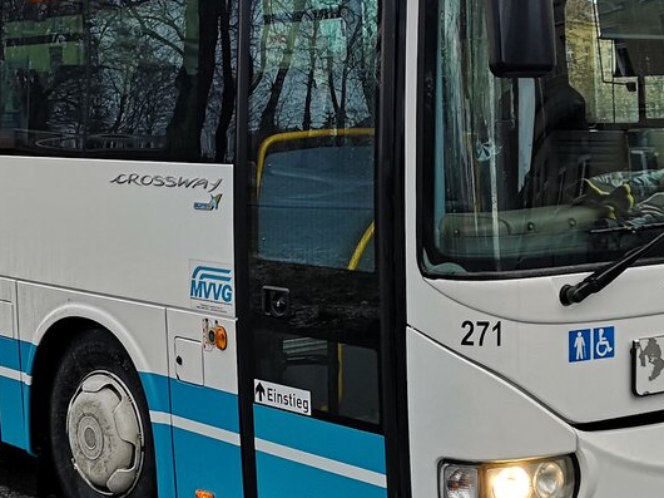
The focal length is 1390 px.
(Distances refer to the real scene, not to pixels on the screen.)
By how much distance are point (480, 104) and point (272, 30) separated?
3.54 feet

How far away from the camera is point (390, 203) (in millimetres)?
4793

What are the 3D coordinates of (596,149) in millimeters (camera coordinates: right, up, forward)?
(902, 340, 4808)

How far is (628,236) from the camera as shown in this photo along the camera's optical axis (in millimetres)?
4859

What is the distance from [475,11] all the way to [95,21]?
234cm

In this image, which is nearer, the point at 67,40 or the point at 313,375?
the point at 313,375

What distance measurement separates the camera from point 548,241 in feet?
15.4

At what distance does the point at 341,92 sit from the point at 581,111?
853 mm

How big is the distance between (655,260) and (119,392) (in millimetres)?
2597

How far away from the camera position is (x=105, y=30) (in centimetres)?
626

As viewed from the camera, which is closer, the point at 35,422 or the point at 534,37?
the point at 534,37

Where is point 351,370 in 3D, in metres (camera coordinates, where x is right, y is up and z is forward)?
(0.07, -0.43, 5.01)

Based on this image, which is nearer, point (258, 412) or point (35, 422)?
point (258, 412)

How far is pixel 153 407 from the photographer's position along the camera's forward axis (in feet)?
19.8

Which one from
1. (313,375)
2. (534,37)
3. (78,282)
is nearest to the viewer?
(534,37)

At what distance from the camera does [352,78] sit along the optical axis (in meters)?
4.95

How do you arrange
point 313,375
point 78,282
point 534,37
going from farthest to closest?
point 78,282, point 313,375, point 534,37

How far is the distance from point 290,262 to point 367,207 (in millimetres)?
490

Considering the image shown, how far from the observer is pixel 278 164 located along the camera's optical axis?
529 centimetres

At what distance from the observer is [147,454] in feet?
20.4

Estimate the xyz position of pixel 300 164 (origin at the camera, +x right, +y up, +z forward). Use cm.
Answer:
(-12, 31, 520)

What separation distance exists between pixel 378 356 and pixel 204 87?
1.45 m

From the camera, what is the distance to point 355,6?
16.2 ft
